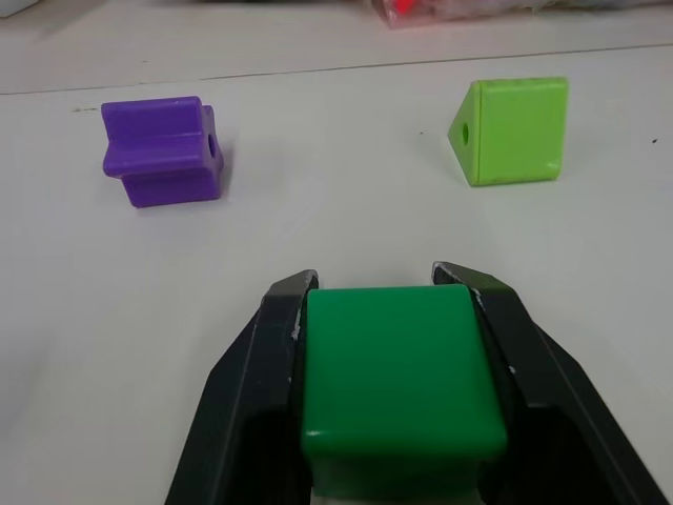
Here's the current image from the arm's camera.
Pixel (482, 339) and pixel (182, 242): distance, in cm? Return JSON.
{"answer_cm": 10.0}
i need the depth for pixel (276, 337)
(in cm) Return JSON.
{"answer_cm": 6.6}
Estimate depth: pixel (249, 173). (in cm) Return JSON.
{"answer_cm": 15.8}
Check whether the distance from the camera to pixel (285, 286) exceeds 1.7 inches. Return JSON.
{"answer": true}
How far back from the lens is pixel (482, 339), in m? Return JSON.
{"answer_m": 0.067}
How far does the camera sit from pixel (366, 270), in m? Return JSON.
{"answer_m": 0.121}
